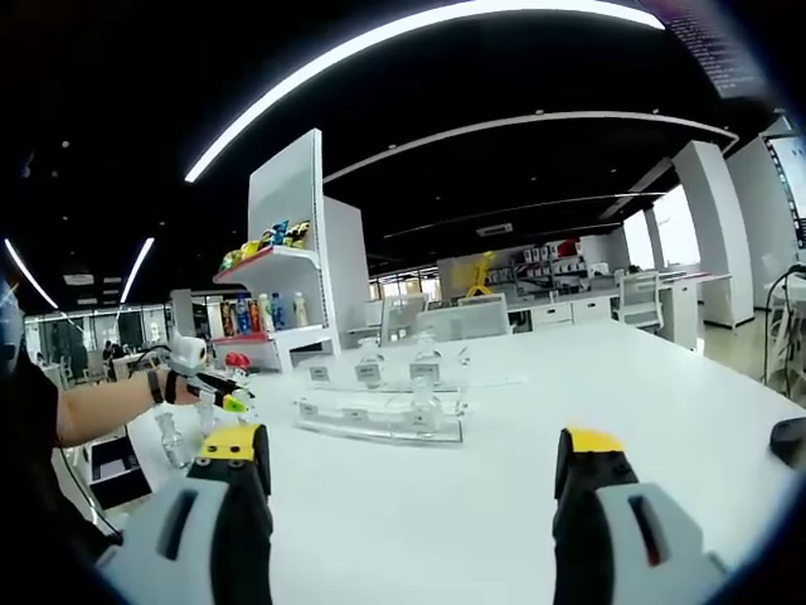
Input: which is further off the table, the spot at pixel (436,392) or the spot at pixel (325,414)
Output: The spot at pixel (436,392).
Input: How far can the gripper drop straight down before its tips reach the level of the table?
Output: ~155 millimetres.
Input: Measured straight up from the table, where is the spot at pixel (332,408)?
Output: ~48 millimetres.
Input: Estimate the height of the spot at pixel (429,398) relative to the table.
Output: ~65 millimetres.
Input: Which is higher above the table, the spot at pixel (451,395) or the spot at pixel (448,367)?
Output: The spot at pixel (448,367).
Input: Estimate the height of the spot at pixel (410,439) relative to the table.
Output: ~0 millimetres.
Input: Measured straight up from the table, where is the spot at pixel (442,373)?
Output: ~94 millimetres.
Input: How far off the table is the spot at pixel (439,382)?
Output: ~82 millimetres.
